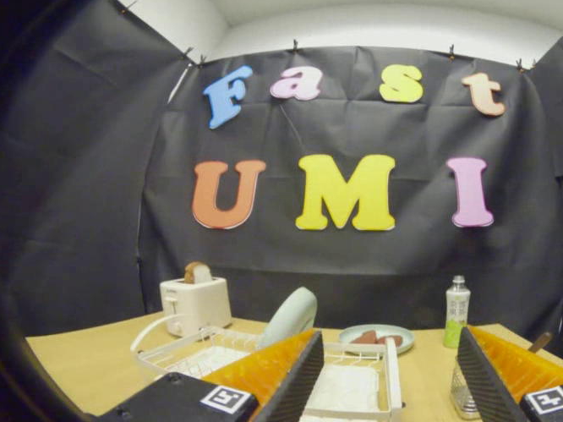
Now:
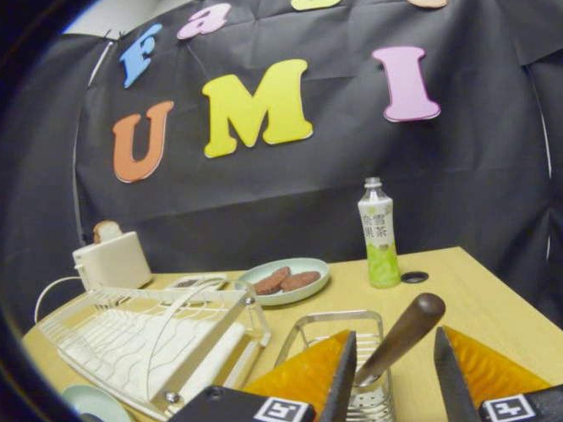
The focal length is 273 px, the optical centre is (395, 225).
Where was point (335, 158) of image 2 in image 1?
[411, 249]
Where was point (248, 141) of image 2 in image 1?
[339, 223]
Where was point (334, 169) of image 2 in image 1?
[408, 259]
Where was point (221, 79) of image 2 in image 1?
[318, 157]
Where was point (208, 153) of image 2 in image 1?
[299, 224]
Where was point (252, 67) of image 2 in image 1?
[347, 153]
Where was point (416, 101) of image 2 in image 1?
[477, 211]
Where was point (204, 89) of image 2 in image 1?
[301, 162]
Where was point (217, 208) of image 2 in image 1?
[302, 274]
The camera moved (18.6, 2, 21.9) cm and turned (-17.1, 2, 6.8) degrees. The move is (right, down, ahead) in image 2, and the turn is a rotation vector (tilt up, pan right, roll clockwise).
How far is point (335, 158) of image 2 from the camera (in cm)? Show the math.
In image 1: (411, 249)
Lens distortion: too large to triangulate
Depth ≈ 73.5 cm
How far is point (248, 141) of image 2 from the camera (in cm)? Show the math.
In image 1: (339, 223)
Lens distortion: too large to triangulate
Depth ≈ 68.4 cm
